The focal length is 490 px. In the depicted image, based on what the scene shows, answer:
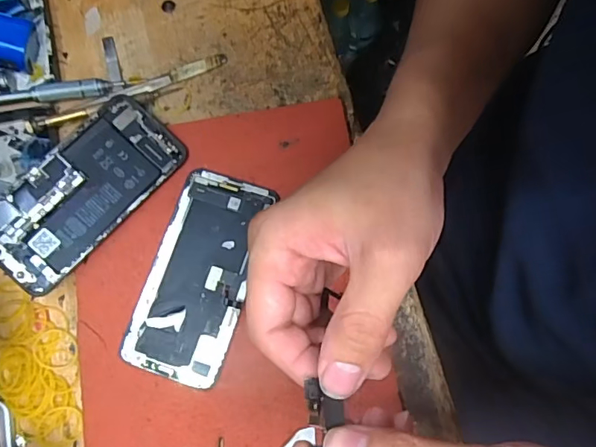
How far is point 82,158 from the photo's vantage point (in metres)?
0.335

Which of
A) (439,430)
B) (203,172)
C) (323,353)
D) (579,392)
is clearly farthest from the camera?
(579,392)

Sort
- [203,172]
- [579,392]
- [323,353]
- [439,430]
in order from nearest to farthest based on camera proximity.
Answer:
[323,353] → [439,430] → [203,172] → [579,392]

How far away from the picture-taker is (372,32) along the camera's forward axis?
93.0cm

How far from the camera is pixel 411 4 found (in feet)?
2.896

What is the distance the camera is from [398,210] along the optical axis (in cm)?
20.0

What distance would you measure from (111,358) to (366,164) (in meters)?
0.216

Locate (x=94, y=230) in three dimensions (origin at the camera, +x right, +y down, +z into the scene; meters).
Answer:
(-0.139, 0.005, 0.327)

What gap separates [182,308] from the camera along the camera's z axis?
1.059 ft

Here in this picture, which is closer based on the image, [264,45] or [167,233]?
[167,233]

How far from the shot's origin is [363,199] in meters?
0.205

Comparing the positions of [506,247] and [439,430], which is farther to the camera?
[506,247]

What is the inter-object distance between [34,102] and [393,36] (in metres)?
0.758

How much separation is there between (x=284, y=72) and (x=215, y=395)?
9.39 inches

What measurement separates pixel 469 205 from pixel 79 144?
28.5 centimetres

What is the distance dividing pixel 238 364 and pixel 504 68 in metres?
0.253

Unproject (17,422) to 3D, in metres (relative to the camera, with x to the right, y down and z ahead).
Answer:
(-0.181, 0.128, 0.309)

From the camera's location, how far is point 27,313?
327 mm

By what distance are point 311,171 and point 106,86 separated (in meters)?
0.166

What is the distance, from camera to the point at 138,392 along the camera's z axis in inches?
12.32

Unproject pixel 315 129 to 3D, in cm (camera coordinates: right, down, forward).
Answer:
(1.3, -6.9, 35.6)

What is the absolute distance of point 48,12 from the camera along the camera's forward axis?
378mm

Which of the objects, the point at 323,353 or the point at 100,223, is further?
the point at 100,223
